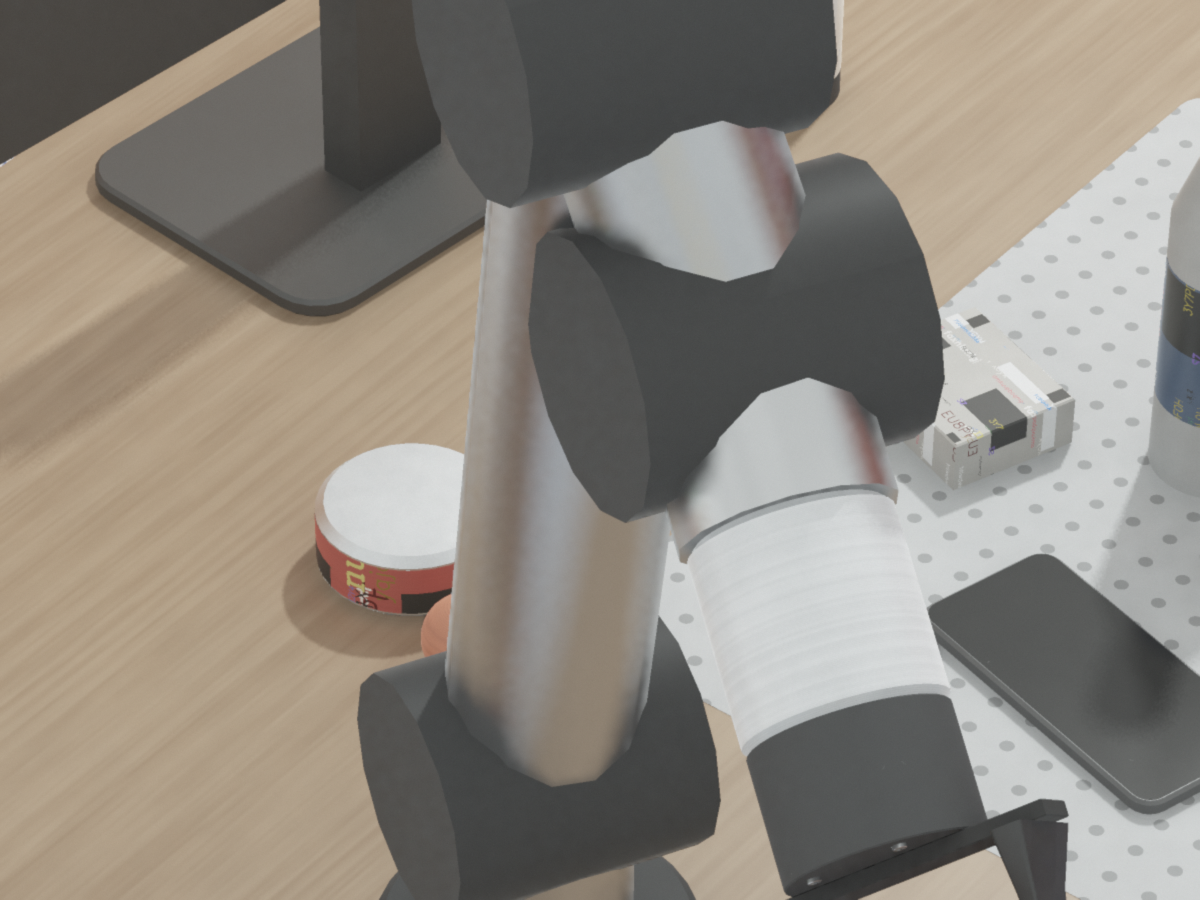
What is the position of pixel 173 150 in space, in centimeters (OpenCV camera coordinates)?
(-20.8, -14.6, 255.6)

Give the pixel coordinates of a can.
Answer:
(391,527)

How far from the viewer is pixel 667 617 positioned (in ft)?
7.58

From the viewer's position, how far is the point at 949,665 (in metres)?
2.29

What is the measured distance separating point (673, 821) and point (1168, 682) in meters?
0.32

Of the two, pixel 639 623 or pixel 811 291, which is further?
pixel 639 623

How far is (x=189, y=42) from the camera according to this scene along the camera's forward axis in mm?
2425

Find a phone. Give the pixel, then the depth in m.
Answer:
(1081,677), 2.268 m

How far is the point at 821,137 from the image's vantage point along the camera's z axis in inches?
101.76

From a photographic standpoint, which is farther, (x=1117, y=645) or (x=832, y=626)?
(x=1117, y=645)

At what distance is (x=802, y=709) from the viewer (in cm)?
172.7

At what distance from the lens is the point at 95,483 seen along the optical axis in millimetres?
2378

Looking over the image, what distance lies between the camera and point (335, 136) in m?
2.52

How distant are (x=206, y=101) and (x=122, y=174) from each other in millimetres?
71

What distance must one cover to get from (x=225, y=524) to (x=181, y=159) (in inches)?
10.38

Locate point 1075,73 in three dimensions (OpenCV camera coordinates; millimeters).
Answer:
(238, -189, 2628)

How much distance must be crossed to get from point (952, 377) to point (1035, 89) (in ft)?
0.89

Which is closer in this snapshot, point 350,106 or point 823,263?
point 823,263

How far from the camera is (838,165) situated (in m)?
1.79
